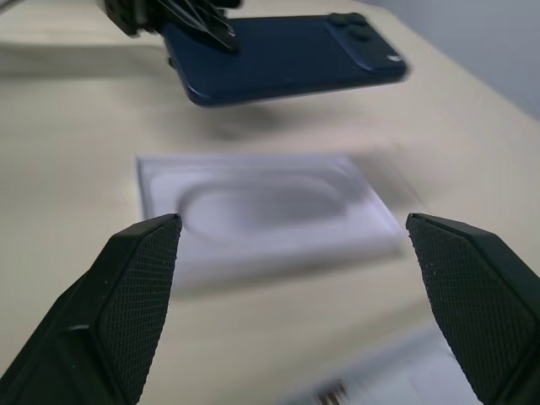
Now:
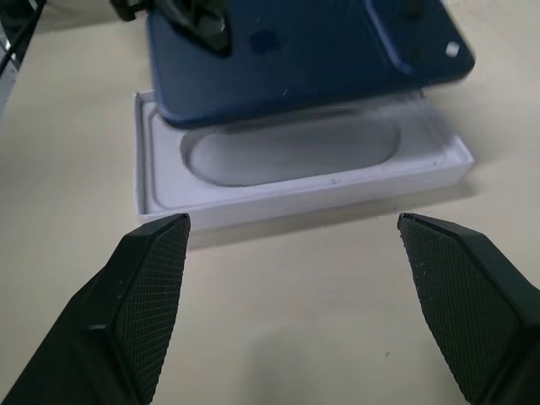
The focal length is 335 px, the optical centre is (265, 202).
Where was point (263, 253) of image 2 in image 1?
hidden
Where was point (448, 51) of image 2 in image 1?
moved
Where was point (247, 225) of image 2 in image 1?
hidden
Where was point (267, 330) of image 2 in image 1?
hidden
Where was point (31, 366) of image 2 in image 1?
on the gripper
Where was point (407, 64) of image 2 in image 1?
moved
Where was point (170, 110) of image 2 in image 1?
moved
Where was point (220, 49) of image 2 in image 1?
moved
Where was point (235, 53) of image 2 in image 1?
moved
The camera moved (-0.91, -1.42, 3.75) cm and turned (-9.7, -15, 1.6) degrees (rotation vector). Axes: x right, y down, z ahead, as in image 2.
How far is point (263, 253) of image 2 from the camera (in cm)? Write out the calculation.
Same point in image 1: hidden, so can't triangulate
Depth: about 16.7 cm
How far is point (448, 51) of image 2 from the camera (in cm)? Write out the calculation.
Same point in image 1: it moved, so can't triangulate
Depth: about 17.1 cm
